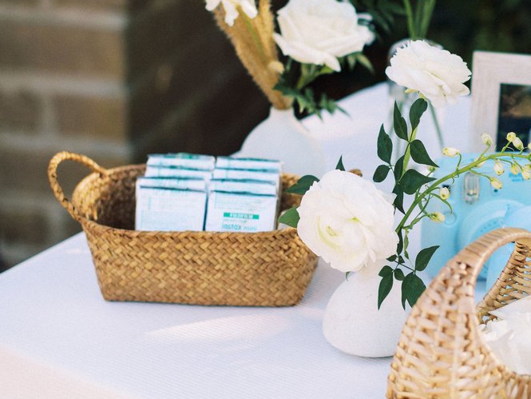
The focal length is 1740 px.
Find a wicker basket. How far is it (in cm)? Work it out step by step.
Position in the image: (181, 253)
Endpoints: (55, 195), (304, 289)
Apparent span = sqrt((304 - 55)^2 + (289 - 195)^2) = 266 px
Actual span ≈ 23.6 cm
Distance = focal length * actual span / apparent span = 1740 * 23.6 / 266 = 154.4 cm
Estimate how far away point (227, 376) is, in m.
1.47
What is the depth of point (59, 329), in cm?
153.5
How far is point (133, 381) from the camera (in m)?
1.46
